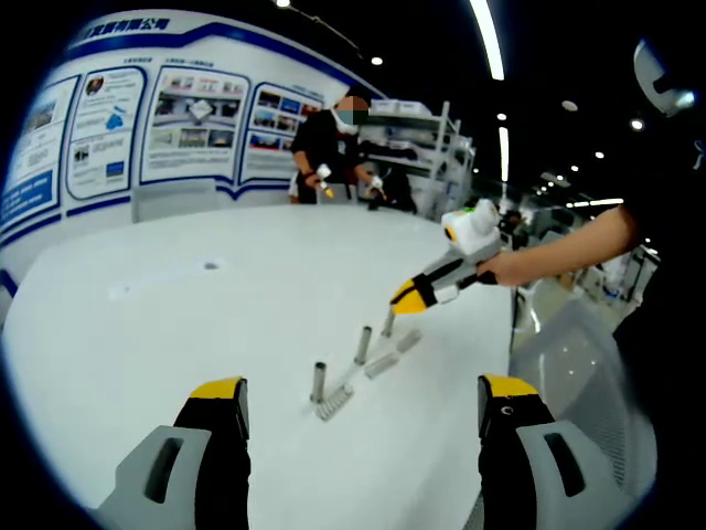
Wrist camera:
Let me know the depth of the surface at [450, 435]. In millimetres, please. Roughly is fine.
Around 202 mm.
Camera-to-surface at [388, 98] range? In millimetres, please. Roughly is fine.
Roughly 3159 mm.
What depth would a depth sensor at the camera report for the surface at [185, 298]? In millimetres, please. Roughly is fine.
328 mm, roughly.
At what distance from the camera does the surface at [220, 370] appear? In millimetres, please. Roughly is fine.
About 229 mm.
